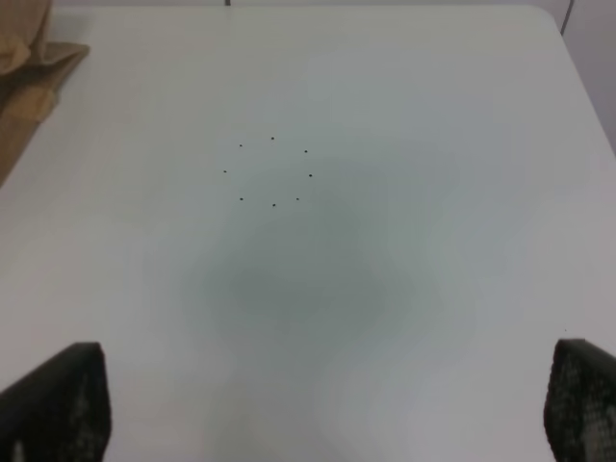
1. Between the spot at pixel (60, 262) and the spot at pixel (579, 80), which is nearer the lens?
Closer: the spot at pixel (60, 262)
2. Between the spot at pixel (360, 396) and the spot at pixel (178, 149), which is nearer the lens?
Closer: the spot at pixel (360, 396)
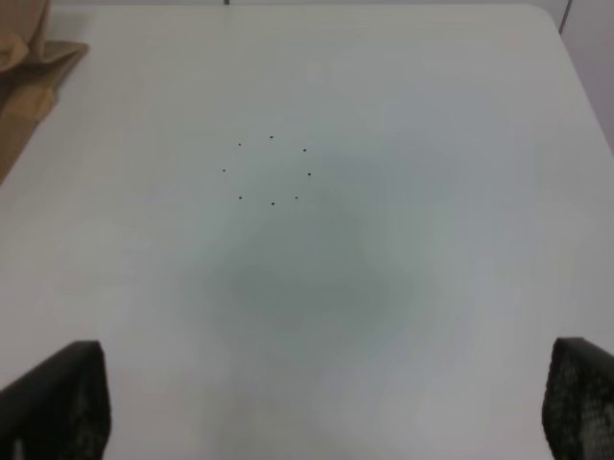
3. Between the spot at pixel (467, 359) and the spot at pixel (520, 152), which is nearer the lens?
Closer: the spot at pixel (467, 359)
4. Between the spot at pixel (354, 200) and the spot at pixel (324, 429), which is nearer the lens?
Closer: the spot at pixel (324, 429)
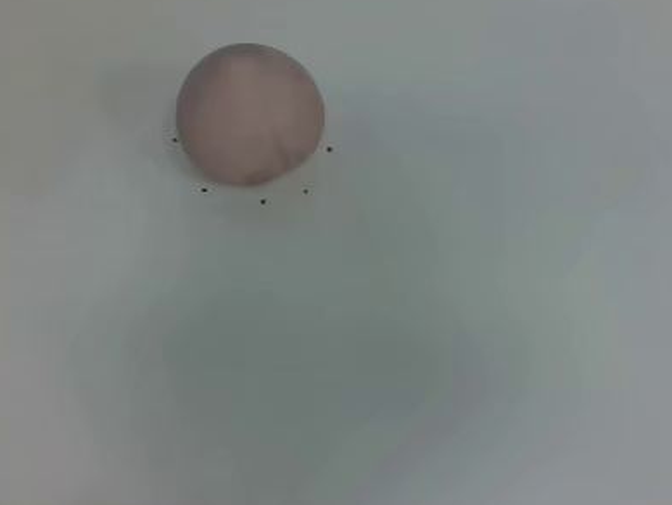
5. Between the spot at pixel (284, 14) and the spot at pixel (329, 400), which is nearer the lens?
Closer: the spot at pixel (329, 400)
